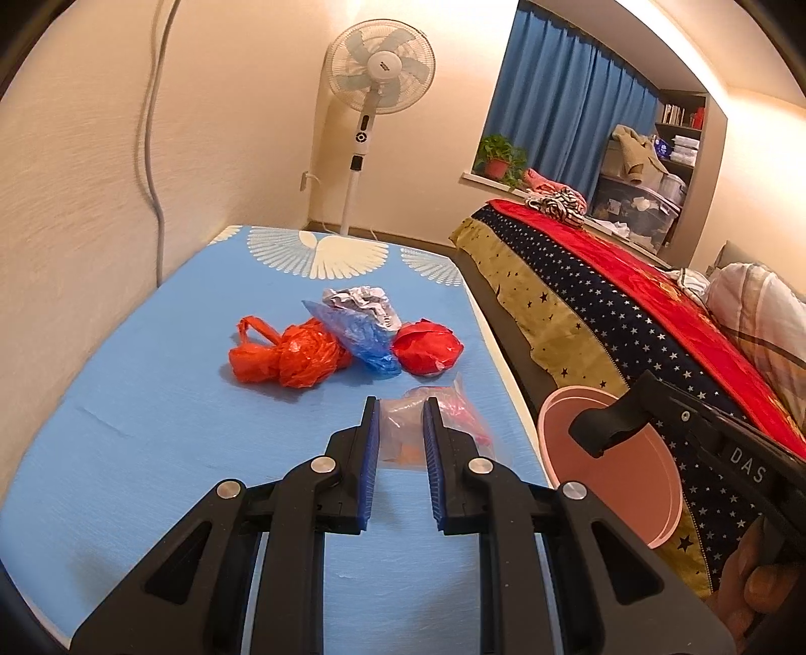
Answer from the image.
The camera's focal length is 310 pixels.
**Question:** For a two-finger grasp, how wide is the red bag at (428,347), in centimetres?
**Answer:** Approx. 7.4 centimetres.

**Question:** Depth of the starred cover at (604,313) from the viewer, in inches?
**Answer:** Approx. 18.7 inches.

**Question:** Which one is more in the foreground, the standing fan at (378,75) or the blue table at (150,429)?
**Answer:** The blue table.

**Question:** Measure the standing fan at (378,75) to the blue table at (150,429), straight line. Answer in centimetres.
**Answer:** Approx. 126.7 centimetres.

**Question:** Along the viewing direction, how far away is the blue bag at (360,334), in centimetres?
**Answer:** Approx. 27.5 centimetres.

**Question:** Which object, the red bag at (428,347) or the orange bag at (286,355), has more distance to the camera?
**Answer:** The red bag.

